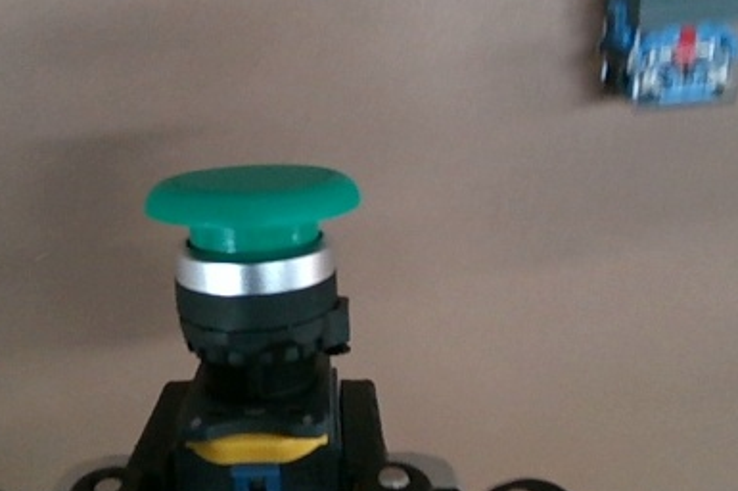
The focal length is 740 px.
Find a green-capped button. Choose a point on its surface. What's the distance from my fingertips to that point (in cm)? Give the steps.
Where the fingertips would meet: at (268, 421), depth ≈ 16.4 cm
Green-capped button: at (263, 210), depth ≈ 13.1 cm
Forward = object depth - fingertip depth = 13.1 - 16.4 = -3.3 cm
Right of the fingertips ≈ 0.1 cm
Down from the fingertips ≈ -4.9 cm
Distance = sqrt(forward^2 + right^2 + down^2) = sqrt((-3.3)^2 + 0.1^2 + (-4.9)^2) = 5.9 cm
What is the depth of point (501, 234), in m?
0.275
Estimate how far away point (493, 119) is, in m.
0.263
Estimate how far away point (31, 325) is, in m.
0.282
